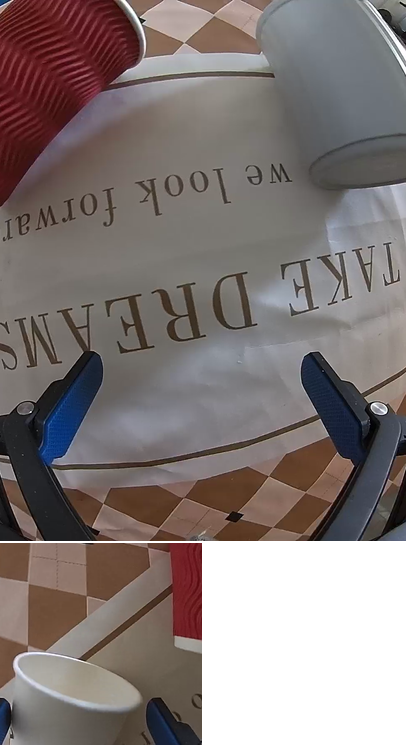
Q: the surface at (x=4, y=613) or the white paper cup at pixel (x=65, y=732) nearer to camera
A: white paper cup at pixel (x=65, y=732)
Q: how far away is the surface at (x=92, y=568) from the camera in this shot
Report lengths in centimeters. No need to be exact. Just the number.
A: 17
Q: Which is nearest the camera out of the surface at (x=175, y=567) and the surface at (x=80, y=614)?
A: surface at (x=175, y=567)
